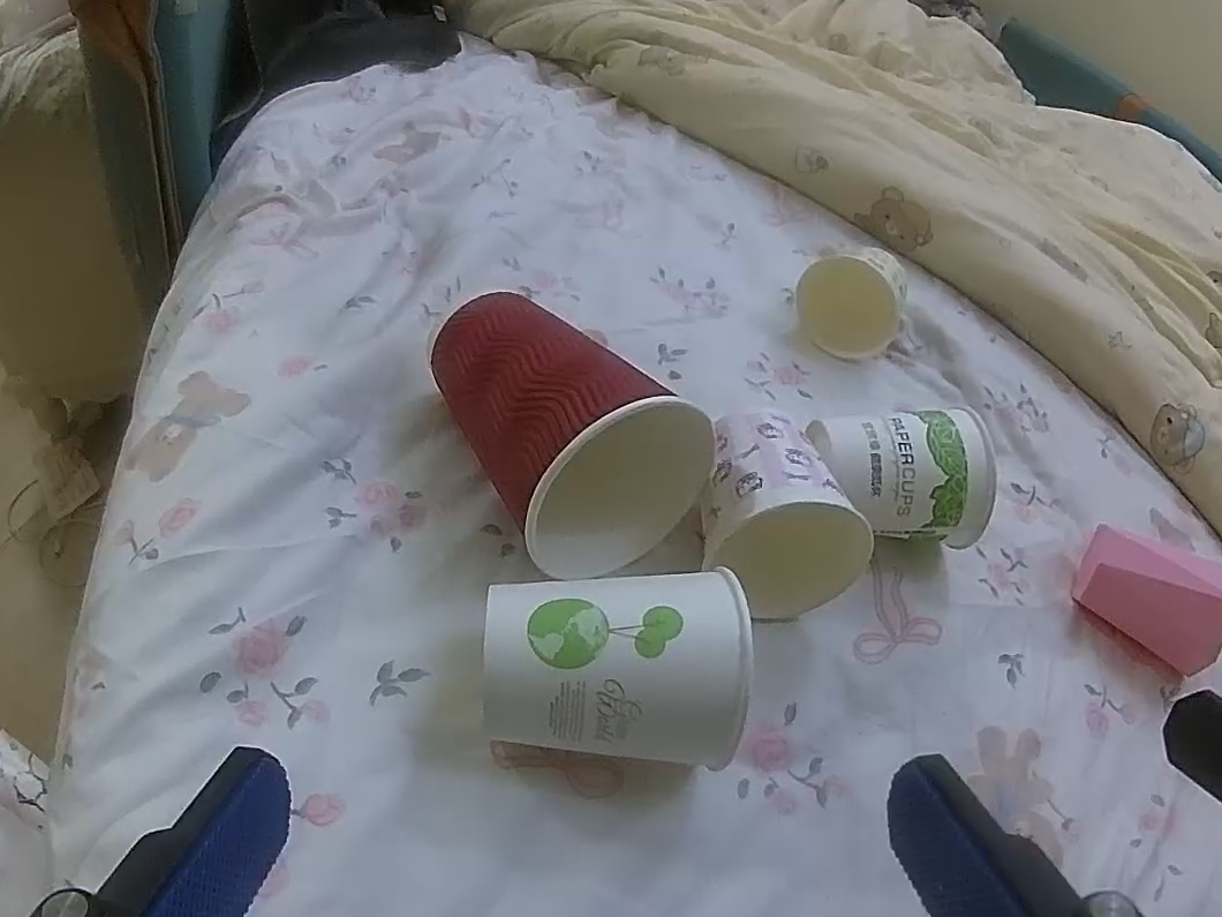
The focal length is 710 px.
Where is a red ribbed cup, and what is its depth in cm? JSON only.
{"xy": [591, 457], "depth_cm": 24.7}
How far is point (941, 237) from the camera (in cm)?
48.4
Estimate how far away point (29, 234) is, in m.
0.54
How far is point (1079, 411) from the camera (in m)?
0.43
